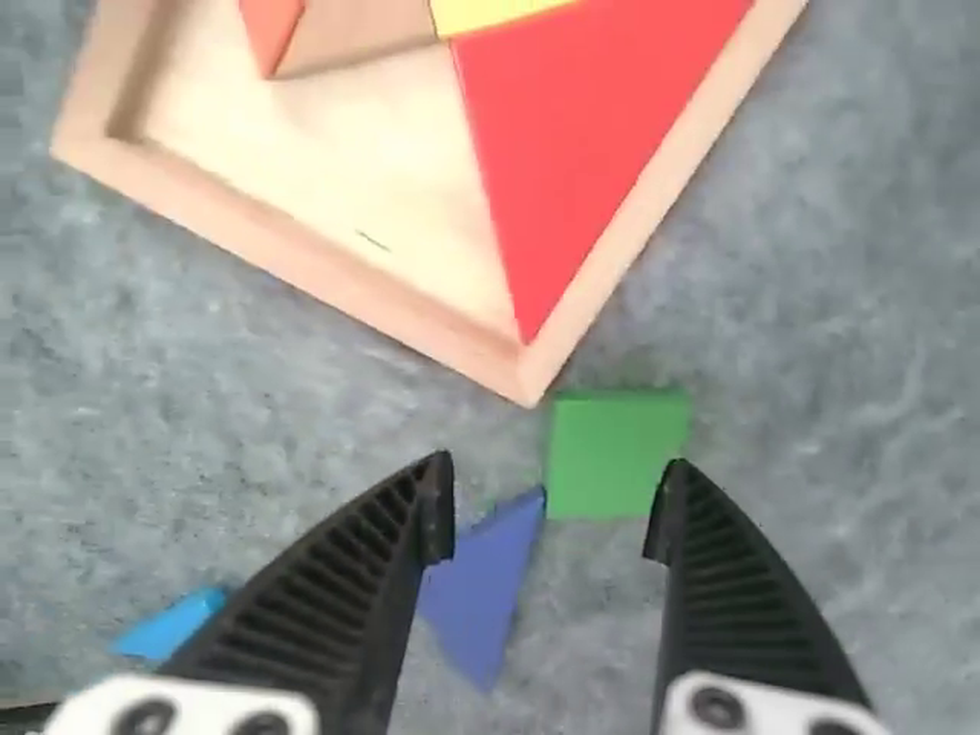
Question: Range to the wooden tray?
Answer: 15.9 cm

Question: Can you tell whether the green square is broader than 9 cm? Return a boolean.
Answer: false

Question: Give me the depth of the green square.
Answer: 18.1 cm

